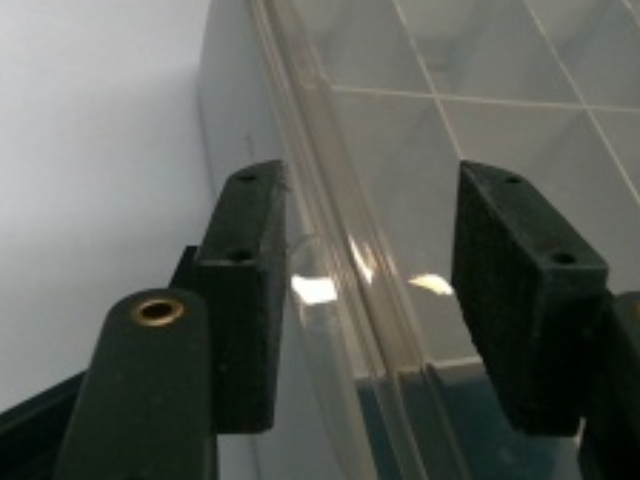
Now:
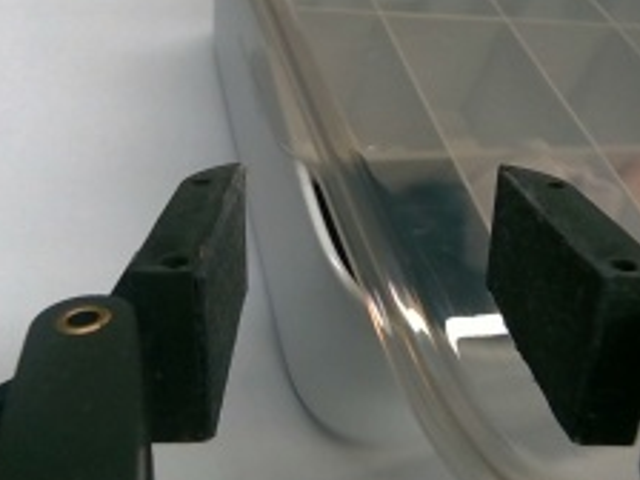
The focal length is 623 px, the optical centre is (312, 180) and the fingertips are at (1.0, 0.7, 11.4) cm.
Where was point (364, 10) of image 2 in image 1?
[417, 91]
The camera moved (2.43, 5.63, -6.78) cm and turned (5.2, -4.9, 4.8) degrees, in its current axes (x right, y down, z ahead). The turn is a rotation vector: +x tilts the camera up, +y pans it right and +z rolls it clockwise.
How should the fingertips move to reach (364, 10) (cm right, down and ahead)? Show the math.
Match in image 1: (417, 91)
Lens distortion: small
With the camera's turn undone = (417, 91) rotated by (-5.2, 4.9, -4.8) degrees = (466, 136)
Disparity in y = 136 − 10 = 126 px
Pixels from centre = 136 − 180 = -44 px
Depth = (focal length × move down − pixels from centre × move ahead) / disparity = (623 × 5.63 − (-44) × (-6.78)) / 126 = (3507.49 − 298.32) / 126 = 3209.17 / 126 = 25.5 cm
Right of the camera = (x − centre x) × depth / focal length = (364 − 312) × 25.5 / 623 = 2.1 cm
Down from the camera = (y − centre y) × depth / focal length = (10 − 180) × 25.5 / 623 = -7.0 cm
Offset = (right, down, depth) − fingertips = (2.1, -7.0, 25.5) − (1.0, 0.7, 11.4) = (1.1, -7.7, 14.1) cm
Would closing now pinch that exact spot? no
